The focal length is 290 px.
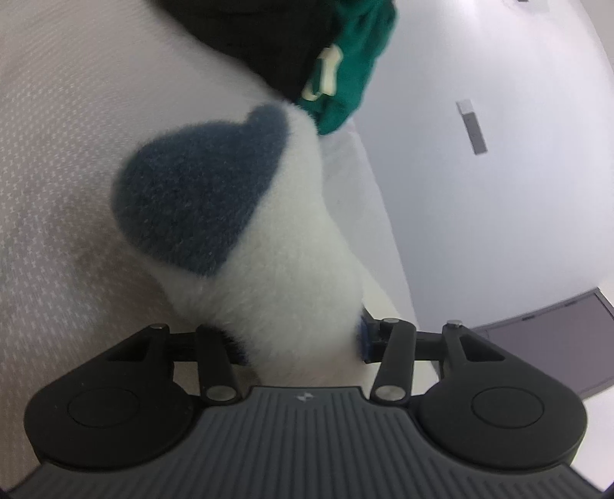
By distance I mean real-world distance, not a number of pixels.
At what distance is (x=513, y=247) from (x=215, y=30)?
210.3 cm

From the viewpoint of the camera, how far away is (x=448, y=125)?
5.016ft

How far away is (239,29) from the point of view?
0.806 ft

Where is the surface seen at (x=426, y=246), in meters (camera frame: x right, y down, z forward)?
(0.798, 0.010, 1.874)

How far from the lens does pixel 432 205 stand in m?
1.764

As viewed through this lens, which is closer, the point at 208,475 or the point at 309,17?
the point at 208,475

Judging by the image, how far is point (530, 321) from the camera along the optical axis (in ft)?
5.546

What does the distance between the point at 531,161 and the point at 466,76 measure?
2.283ft

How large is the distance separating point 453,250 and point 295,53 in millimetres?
1832

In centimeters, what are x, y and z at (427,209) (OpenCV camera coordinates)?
(77.0, -23.4, 178.5)

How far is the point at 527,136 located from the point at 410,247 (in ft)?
3.733

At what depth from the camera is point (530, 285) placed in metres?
1.687

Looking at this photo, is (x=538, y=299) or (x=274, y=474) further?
(x=538, y=299)

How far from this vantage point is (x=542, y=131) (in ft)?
4.180

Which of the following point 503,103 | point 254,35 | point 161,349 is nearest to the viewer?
point 161,349

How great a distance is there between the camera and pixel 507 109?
4.310 feet

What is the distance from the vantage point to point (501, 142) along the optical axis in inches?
56.84

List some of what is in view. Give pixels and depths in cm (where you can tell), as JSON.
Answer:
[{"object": "pale dotted bed cover", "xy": [58, 192]}, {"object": "fluffy white garment", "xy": [276, 269]}, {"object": "dark screen", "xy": [549, 338], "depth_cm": 143.2}]
